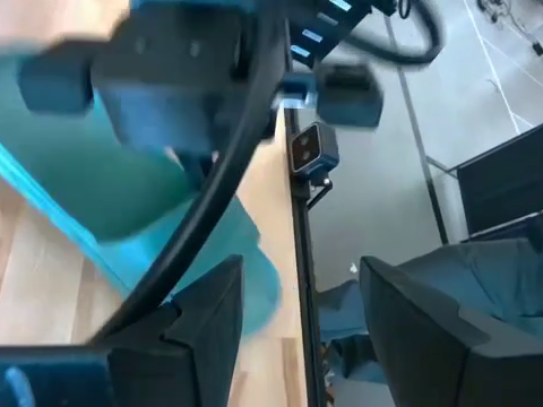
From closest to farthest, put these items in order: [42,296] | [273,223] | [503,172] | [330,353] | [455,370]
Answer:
[455,370] < [42,296] < [273,223] < [330,353] < [503,172]

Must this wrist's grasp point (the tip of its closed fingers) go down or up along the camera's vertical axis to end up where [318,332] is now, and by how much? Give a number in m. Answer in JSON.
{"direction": "down", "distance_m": 0.104}

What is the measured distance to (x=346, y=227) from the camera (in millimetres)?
1650

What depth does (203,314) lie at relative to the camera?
6.9cm

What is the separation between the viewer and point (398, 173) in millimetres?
2077

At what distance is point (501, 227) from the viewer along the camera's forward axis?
6.404ft

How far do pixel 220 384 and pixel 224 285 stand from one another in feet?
0.07

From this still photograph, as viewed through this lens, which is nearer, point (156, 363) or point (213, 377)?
point (156, 363)

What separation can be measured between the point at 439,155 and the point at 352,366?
6.044 ft

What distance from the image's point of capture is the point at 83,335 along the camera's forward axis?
9.56 inches

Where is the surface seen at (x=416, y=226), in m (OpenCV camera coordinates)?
(0.780, 0.125, 1.966)

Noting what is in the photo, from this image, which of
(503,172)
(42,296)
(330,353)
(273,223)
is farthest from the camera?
(503,172)

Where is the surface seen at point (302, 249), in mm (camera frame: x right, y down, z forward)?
(32, 47, 377)

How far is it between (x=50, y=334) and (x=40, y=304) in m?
0.02

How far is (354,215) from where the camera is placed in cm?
171.4

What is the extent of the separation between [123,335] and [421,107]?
277.2 centimetres

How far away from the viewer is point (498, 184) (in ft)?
6.83

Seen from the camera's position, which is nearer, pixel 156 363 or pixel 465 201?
pixel 156 363

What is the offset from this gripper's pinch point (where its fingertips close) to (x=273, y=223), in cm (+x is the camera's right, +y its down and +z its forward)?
(-0.8, 0.0, 26.2)

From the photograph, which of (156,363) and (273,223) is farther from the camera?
(273,223)

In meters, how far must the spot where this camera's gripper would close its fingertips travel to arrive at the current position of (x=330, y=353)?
0.99

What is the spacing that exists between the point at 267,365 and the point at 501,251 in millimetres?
630

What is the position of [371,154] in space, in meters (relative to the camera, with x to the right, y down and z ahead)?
(0.544, -0.267, 1.998)

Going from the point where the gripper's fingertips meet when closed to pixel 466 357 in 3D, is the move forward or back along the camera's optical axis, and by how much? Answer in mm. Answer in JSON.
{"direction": "back", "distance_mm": 52}

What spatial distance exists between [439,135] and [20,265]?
2689mm

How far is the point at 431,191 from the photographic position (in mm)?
2199

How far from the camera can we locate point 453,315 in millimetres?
68
